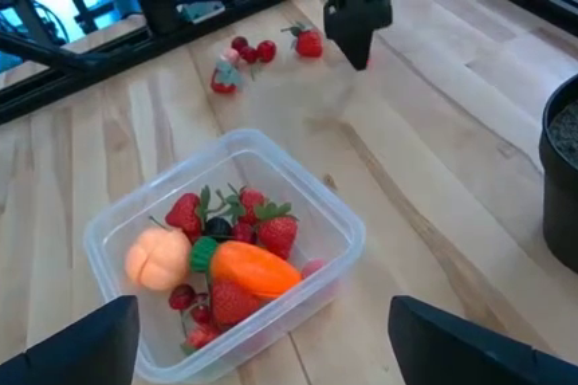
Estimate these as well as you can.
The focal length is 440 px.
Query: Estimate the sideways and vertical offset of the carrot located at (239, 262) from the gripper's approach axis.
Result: Left 0.9 centimeters, down 7.2 centimeters.
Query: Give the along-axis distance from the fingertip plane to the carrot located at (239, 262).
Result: About 20.0 centimeters.
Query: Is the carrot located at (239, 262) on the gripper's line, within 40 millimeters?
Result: No.
